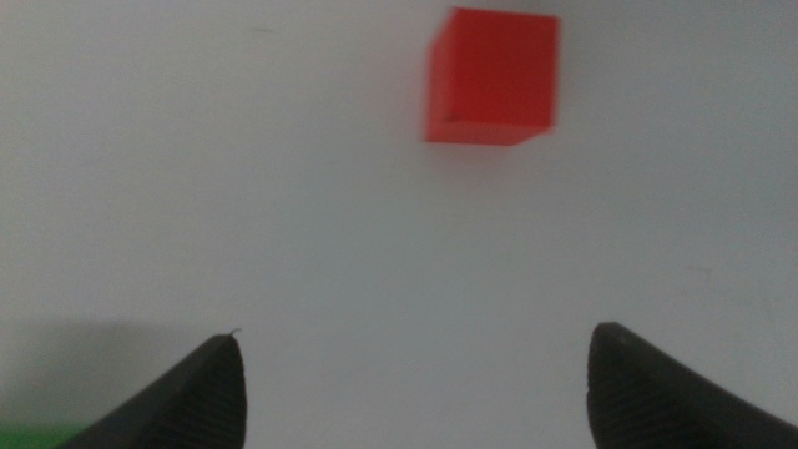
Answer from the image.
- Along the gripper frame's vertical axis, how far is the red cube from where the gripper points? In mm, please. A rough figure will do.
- Up by 31 mm.
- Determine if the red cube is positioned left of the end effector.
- No.
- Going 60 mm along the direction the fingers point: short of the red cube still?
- Yes.
